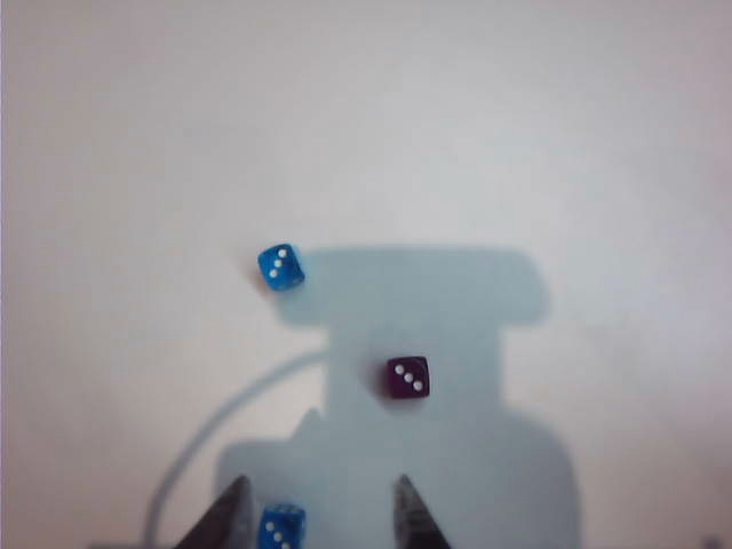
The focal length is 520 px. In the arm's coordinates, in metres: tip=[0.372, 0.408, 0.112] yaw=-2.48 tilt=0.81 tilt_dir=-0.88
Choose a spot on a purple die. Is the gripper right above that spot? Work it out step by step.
Purple die: pixel (408, 379)
Where the gripper would land: (351, 450)
Offset right in the image ≈ 0.017 m
Offset up in the image ≈ 0.021 m
Image right, in the arm's axes = (cos(yaw), sin(yaw)) = (cos(-2.48), sin(-2.48)) = (-0.789, -0.614)
Image up, in the arm's axes = (-sin(yaw), cos(yaw)) = (0.614, -0.789)
Move = offset right × image right + offset up × image up = 0.017 × (-0.789, -0.614) + 0.021 × (0.614, -0.789) = (-0.001, -0.027) m
Target = tip + move = (0.372, 0.408) + (-0.001, -0.027) = (0.371, 0.381) m
Length of the move = √((-0.001)² + (-0.027)²) = 0.027 m
Lined up (within 0.02 m)? 0.027 ≥ 0.02, so no
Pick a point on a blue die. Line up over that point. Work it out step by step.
Blue die: pixel (280, 527)
Where the gripper would land: (351, 450)
Offset right in the image ≈ -0.018 m
Offset up in the image ≈ -0.019 m
Image right, in the arm's axes = (cos(yaw), sin(yaw)) = (cos(-2.48), sin(-2.48)) = (-0.789, -0.614)
Image up, in the arm's axes = (-sin(yaw), cos(yaw)) = (0.614, -0.789)
Move = offset right × image right + offset up × image up = -0.018 × (-0.789, -0.614) + (-0.019) × (0.614, -0.789) = (0.003, 0.026) m
Target = tip + move = (0.372, 0.408) + (0.003, 0.026) = (0.375, 0.434) m
Length of the move = √(0.003² + 0.026²) = 0.026 m
Lined up already (within 0.02 m)? 0.026 ≥ 0.02, so no
